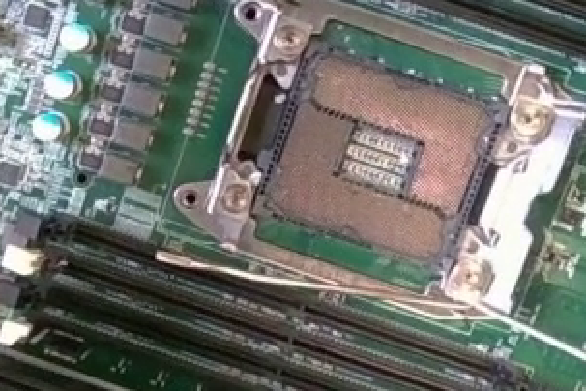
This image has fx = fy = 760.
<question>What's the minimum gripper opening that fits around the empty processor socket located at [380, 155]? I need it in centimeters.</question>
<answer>5.8 centimeters</answer>
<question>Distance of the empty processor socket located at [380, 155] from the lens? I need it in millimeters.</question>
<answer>217 millimeters</answer>
